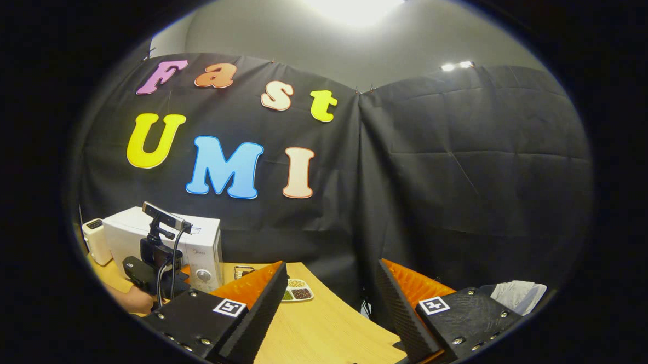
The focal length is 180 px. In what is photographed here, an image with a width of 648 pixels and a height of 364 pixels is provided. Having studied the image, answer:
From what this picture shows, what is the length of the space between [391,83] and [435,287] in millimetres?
1272

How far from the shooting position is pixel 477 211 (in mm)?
484

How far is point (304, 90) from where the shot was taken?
3.261 ft

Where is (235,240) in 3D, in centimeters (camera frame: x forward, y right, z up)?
(71.1, -42.5, -30.8)

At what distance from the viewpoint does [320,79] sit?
42.20 inches

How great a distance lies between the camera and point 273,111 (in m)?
0.877

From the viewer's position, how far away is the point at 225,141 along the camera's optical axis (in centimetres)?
73.1

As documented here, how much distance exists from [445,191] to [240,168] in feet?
3.059

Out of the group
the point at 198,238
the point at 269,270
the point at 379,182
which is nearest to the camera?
the point at 269,270

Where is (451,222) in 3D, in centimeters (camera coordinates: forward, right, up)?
(56.5, 52.7, -18.4)

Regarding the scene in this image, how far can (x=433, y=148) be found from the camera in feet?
2.255

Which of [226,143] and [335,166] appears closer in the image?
[226,143]

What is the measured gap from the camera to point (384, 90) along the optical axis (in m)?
0.990

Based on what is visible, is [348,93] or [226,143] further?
[348,93]

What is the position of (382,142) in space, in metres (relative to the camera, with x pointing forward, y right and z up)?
(0.932, 0.330, 0.261)

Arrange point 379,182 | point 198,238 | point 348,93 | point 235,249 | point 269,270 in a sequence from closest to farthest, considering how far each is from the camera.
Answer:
1. point 269,270
2. point 198,238
3. point 235,249
4. point 379,182
5. point 348,93

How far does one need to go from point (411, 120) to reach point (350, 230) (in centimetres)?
79.5

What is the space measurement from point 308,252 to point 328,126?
85.8cm

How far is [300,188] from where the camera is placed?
92.5 cm

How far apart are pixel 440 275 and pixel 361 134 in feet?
3.327

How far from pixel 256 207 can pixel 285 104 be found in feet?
2.199

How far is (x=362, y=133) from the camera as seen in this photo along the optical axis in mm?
1067
